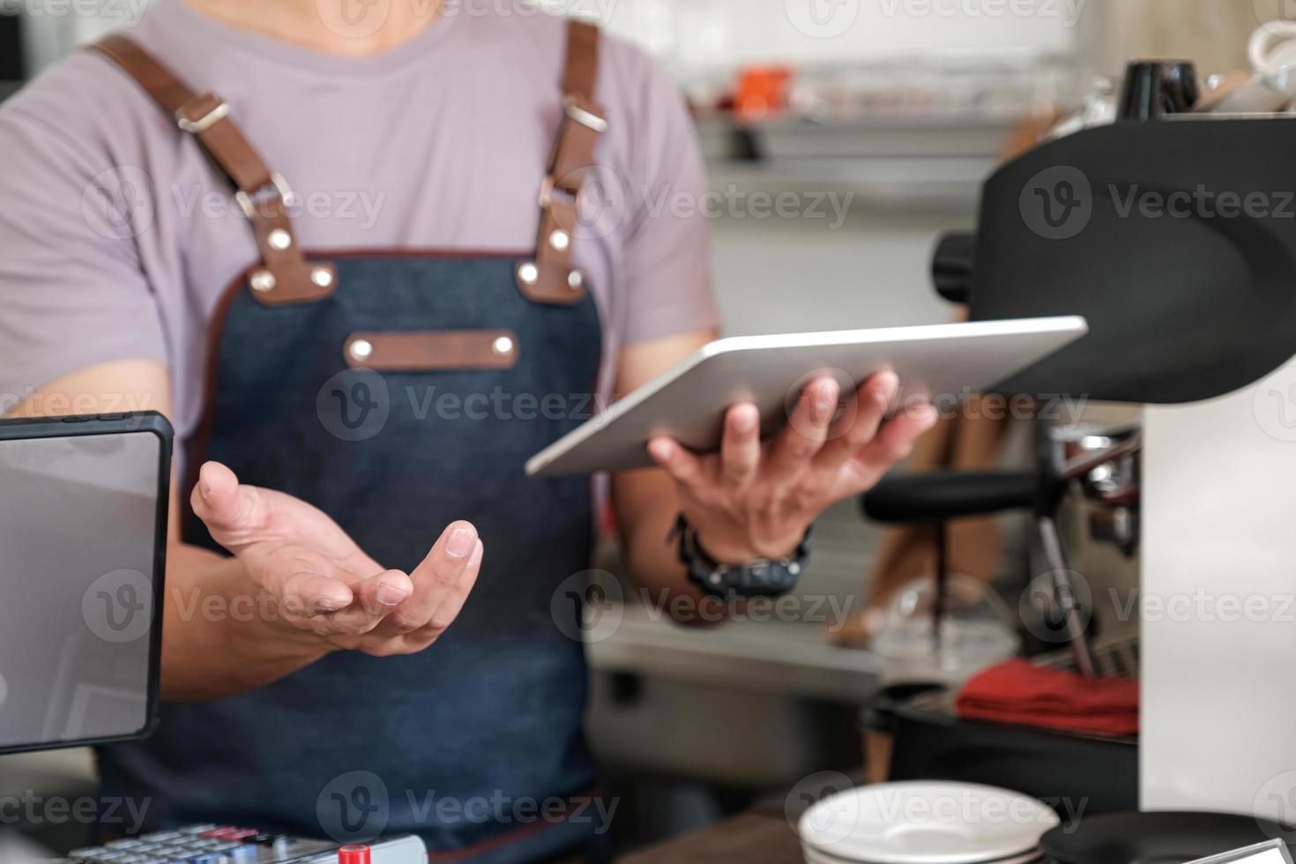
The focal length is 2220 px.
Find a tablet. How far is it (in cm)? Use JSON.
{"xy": [787, 375], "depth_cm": 103.0}
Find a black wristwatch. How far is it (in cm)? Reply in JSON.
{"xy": [741, 573], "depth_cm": 121.0}
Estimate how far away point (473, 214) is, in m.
1.287
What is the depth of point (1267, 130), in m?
1.008
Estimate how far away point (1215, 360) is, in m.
1.034
